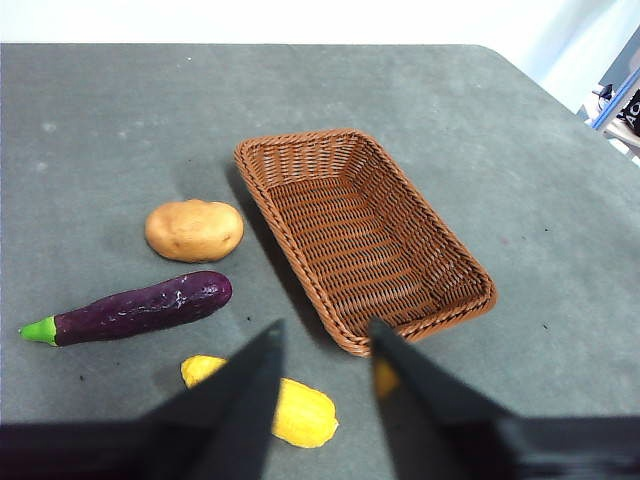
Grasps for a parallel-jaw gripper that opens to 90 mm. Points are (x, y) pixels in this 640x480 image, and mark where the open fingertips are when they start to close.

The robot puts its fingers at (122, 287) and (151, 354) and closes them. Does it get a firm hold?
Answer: Yes

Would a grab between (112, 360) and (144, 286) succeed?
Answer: Yes

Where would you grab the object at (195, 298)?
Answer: [[105, 294], [182, 345]]

